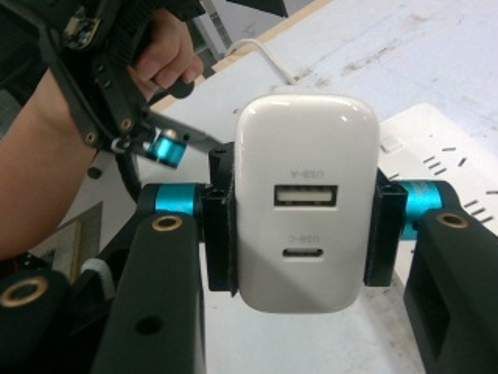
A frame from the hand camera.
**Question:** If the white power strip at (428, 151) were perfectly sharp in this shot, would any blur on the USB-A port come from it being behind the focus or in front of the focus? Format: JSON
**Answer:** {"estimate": "in front of the focus"}

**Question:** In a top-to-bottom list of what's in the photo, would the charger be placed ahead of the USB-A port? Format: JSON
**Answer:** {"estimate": "yes"}

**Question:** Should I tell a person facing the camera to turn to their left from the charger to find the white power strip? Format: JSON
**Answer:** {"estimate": "yes"}

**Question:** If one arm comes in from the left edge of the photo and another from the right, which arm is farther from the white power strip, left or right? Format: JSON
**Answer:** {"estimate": "left"}

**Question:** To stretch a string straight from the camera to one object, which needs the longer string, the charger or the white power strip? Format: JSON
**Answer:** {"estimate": "the white power strip"}

